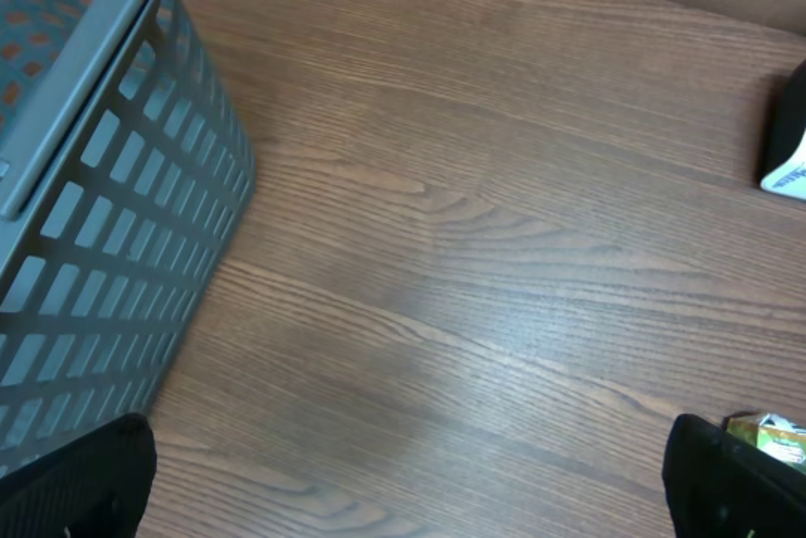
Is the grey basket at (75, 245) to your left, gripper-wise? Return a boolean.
True
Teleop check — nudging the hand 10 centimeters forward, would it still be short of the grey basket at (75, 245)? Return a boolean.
True
